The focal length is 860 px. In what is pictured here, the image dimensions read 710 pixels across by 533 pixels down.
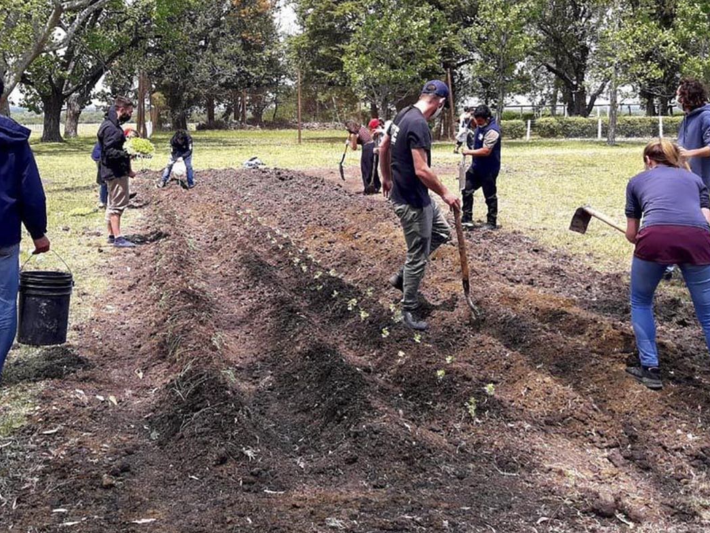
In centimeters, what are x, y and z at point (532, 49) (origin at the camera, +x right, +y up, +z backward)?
(917, 1122, -4545)

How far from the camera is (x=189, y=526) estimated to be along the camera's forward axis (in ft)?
12.4

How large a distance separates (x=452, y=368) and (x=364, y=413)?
1.14m

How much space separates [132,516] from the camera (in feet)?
12.8

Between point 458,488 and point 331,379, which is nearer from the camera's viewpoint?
point 458,488

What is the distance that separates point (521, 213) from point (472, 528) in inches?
442

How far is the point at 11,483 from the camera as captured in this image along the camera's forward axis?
4.31m

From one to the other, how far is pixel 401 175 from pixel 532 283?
265cm

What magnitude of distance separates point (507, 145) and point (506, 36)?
207 inches

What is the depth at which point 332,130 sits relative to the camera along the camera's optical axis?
63.5 meters

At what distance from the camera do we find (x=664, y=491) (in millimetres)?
4658

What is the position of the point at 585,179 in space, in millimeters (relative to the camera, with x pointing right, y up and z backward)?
(5398, 2037, -20683)

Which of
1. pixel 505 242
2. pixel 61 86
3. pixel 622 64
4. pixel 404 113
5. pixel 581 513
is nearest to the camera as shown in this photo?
pixel 581 513

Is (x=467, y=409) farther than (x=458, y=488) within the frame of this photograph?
Yes

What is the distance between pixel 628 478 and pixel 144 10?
34.7m

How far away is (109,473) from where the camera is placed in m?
4.44

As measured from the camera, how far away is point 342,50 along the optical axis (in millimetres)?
49563

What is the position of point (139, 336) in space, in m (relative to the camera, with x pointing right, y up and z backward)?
(-1.86, -0.60, -7.36)

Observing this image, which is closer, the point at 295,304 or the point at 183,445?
the point at 183,445

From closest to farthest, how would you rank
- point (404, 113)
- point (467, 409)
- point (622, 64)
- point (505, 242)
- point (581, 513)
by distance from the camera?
point (581, 513)
point (467, 409)
point (404, 113)
point (505, 242)
point (622, 64)

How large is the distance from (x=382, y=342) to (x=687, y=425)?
2380mm

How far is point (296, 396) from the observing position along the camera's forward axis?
232 inches

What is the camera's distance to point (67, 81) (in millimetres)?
44666
